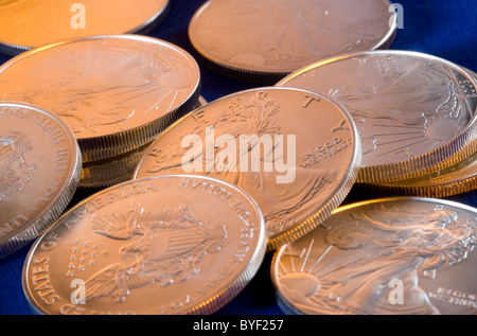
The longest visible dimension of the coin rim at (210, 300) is 3.9 centimeters.
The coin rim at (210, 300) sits 16.2 centimeters from the camera.
